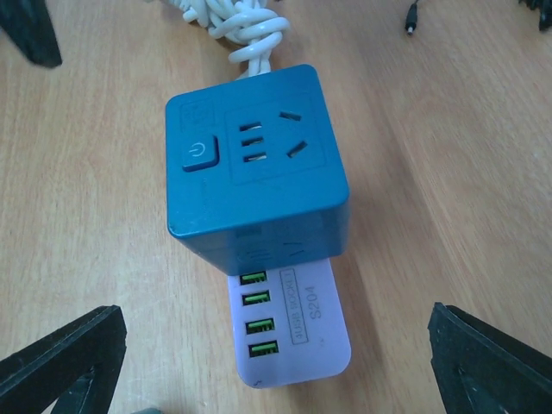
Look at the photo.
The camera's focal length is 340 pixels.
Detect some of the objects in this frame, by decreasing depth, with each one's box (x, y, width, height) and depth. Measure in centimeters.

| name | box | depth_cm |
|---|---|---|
| white coiled cable | [165, 0, 125, 78] | 22.7 |
| blue cube power strip | [166, 65, 183, 210] | 11.0 |

